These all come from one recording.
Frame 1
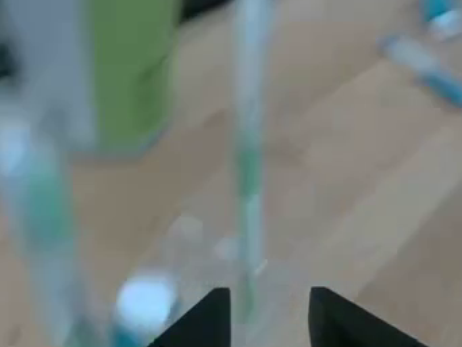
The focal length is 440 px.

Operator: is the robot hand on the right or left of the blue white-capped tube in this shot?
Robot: left
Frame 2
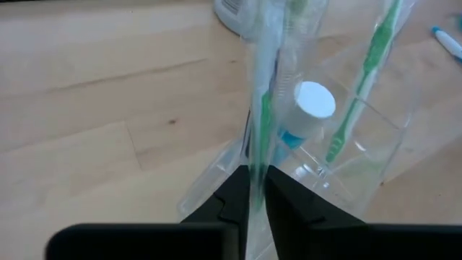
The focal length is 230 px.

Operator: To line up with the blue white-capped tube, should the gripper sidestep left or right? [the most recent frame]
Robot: right
